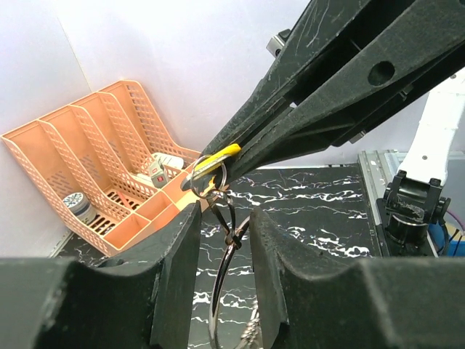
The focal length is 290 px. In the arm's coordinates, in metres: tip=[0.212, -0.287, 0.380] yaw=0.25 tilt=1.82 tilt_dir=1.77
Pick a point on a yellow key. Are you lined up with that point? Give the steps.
Yellow key: pixel (220, 154)
Spot straight below the gripper: (223, 212)
Error right in the picture ≈ 0.005 m
Error up in the picture ≈ 0.003 m
Picture right, in the arm's axes = (cos(yaw), sin(yaw)) = (cos(0.25), sin(0.25)) = (0.969, 0.247)
Picture up, in the arm's axes = (-sin(yaw), cos(yaw)) = (-0.247, 0.969)
Move = error right * picture right + error up * picture up = 0.005 * (0.969, 0.247) + 0.003 * (-0.247, 0.969) = (0.004, 0.004) m
New position = tip + move = (0.212, -0.287) + (0.004, 0.004) = (0.216, -0.283) m
Distance to move = sqrt(0.004^2 + 0.004^2) = 0.006 m
Lined up (within 0.02 m)? 0.006 < 0.02, so yes
